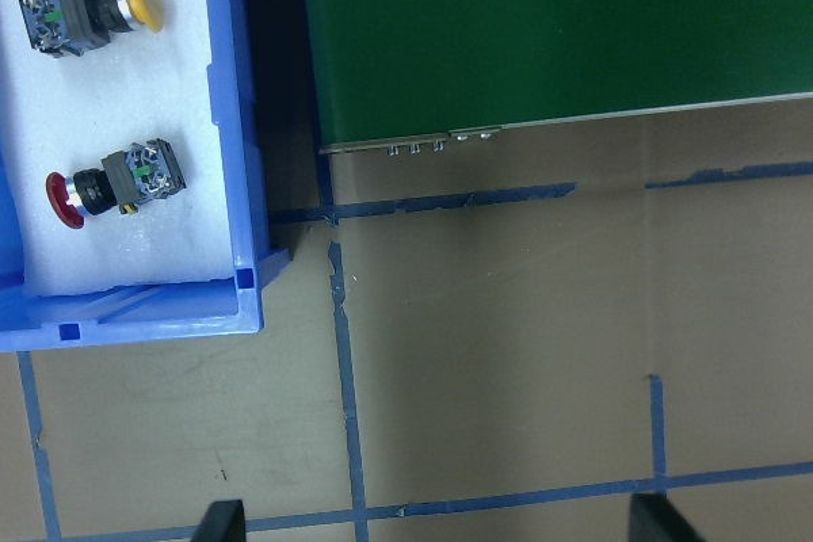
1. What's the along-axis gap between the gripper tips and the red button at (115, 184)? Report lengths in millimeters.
About 251 millimeters.
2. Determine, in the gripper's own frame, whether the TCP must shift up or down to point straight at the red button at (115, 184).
Up.
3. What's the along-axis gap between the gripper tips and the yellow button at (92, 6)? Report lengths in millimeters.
About 254 millimeters.
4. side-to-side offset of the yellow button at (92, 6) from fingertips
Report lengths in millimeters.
Left 195 millimeters.
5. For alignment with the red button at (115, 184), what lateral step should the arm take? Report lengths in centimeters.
Left 18.5 centimeters.
